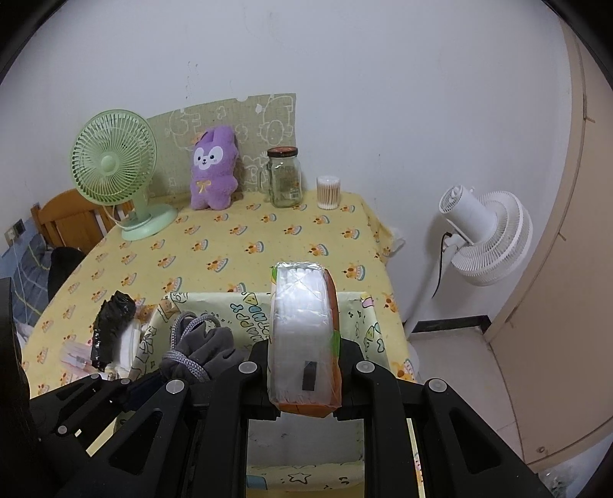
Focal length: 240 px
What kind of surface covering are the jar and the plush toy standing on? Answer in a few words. A yellow patterned tablecloth
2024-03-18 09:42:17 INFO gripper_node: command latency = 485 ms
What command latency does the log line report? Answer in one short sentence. The log line reports a command latency of 485 ms.
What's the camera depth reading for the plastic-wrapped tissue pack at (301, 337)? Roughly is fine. 0.07 m.
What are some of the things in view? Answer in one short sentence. There are two fans, a purple plush toy, a glass jar, a container of cotton swabs, a grey drawstring pouch and a plastic-wrapped pack held by a gripper.
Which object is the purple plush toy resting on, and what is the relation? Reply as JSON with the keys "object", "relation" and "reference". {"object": "purple plush toy", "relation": "on", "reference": "table"}
